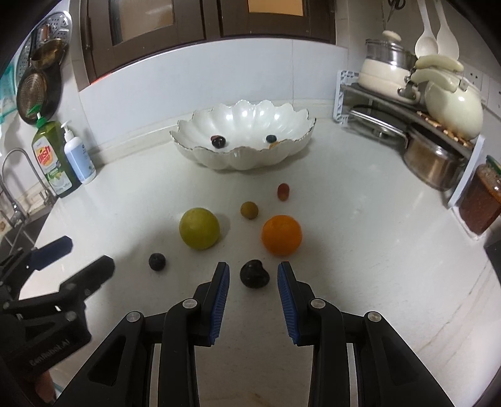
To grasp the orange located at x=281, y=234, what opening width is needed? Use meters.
0.043 m

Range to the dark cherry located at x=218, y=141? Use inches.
14.7 in

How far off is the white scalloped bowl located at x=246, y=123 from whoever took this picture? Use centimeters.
44.6 cm

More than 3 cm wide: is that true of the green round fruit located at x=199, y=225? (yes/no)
yes

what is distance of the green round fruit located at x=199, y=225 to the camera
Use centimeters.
20.5 cm

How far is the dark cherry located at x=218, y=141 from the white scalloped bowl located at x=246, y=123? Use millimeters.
121 mm

